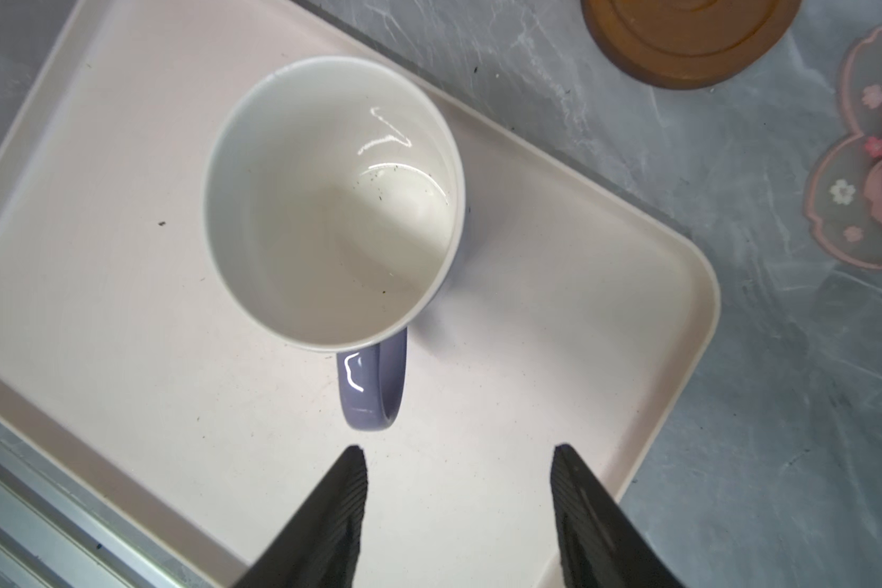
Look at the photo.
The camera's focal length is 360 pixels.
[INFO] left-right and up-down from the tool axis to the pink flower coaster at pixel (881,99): right: 219 mm / up: 74 mm
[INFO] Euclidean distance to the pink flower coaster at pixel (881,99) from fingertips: 267 mm
